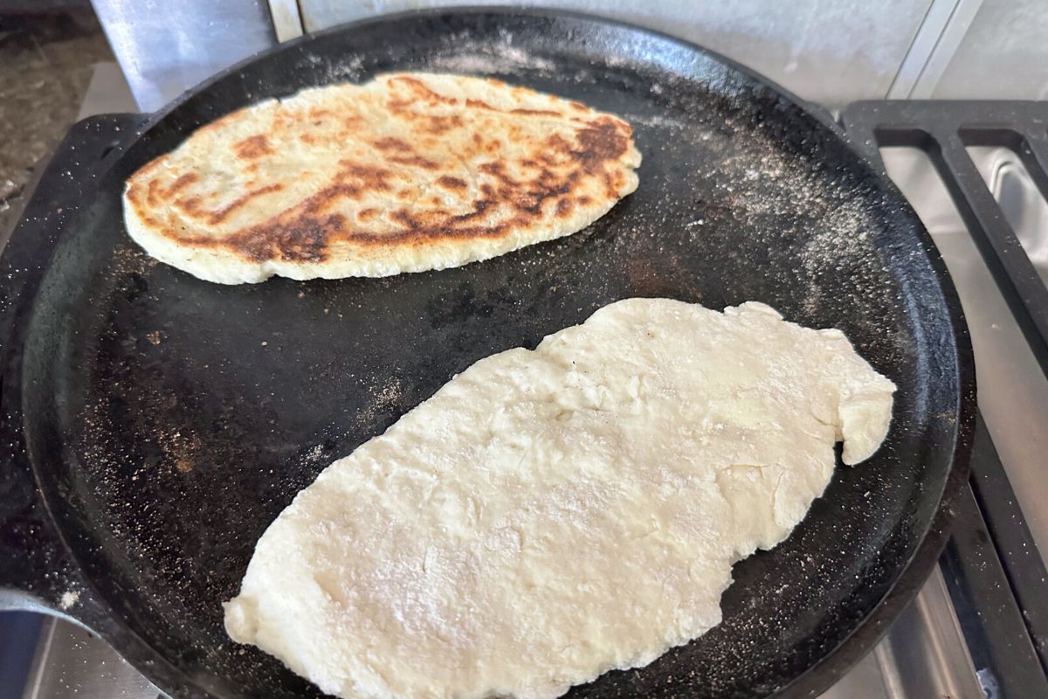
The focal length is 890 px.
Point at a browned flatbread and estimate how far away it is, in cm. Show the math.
Pixel: (381, 178)
Endpoints: (125, 211), (636, 153)
Size in the image = sqrt((636 - 125)**2 + (211 - 153)**2) = 514 px
Actual size ~ 20.5 cm
Depth = focal length * actual size / size in the image = 890 * 20.5 / 514 = 35.5 cm
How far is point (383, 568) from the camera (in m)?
0.260
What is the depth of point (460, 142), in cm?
37.0
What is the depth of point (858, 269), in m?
0.342
